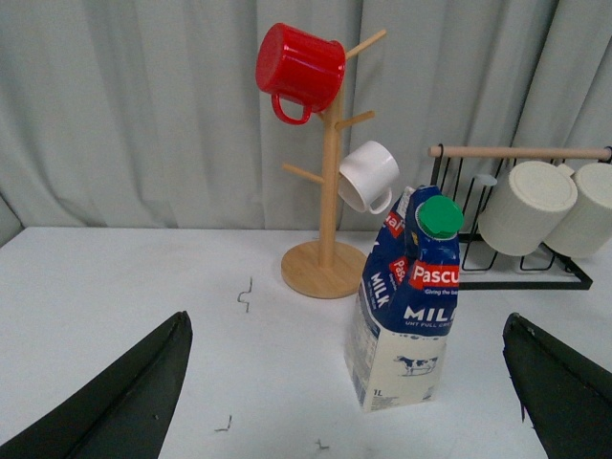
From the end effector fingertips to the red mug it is 32.5 centimetres.
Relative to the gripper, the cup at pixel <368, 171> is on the right.
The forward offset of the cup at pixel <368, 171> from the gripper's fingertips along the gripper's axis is 37.6 centimetres.
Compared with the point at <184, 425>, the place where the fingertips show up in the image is higher.
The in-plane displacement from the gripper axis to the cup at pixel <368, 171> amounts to 6.9 centimetres right and 10.0 centimetres down.
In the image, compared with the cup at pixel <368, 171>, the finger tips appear lower.
